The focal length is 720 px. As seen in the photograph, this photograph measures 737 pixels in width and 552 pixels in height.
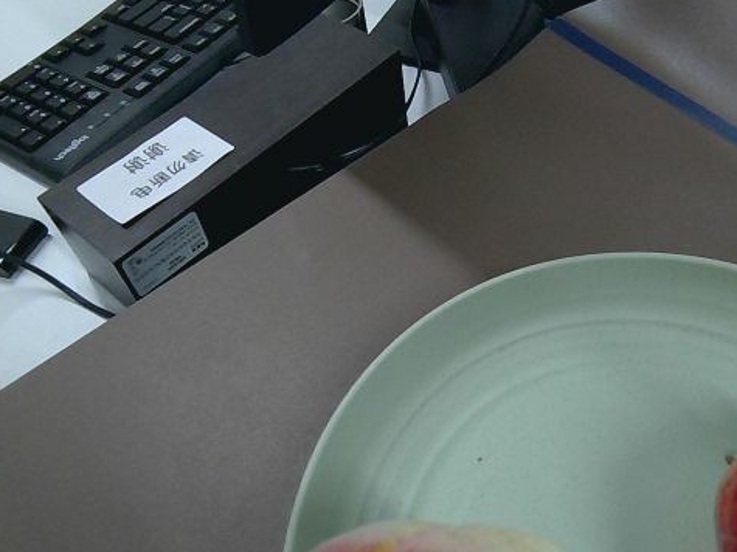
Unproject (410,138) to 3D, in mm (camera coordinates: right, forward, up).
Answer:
(21, 366, 70)

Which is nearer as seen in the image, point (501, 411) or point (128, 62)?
point (501, 411)

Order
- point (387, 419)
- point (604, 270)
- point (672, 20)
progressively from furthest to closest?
point (672, 20), point (604, 270), point (387, 419)

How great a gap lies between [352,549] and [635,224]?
0.214 m

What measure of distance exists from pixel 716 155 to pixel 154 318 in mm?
268

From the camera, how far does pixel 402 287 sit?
1.007ft

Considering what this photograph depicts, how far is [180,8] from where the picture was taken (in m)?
0.603

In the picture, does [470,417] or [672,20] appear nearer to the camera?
[470,417]

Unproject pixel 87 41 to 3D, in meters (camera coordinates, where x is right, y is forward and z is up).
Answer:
(-0.223, 0.590, 0.187)

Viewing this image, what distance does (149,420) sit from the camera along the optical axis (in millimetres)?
281

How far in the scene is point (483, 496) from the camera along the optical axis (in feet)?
0.787

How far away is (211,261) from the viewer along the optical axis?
1.081 ft

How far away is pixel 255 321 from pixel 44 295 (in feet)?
0.709

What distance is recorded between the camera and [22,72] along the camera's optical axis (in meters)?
0.577

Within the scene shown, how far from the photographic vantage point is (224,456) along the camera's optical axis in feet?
0.877

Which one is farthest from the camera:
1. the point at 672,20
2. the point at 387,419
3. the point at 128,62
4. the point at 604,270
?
the point at 128,62

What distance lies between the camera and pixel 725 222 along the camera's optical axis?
307 mm

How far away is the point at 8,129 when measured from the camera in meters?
0.532

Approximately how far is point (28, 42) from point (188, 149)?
30.6 cm

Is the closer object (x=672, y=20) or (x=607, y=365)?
(x=607, y=365)

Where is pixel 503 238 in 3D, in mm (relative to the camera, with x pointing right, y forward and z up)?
(60, 317, 17)

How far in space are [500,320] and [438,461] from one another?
5.7 cm

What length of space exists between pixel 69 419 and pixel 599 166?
0.845 feet
